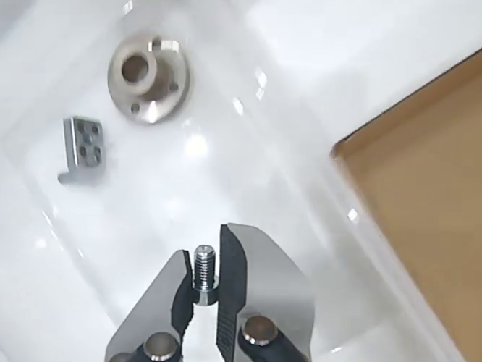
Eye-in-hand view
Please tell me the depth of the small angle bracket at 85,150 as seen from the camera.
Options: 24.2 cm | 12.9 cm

24.2 cm

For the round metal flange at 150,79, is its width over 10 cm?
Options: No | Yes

No

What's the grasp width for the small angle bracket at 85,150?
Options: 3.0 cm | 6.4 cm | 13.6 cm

3.0 cm

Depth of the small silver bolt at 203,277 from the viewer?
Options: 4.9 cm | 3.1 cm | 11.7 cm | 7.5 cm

11.7 cm

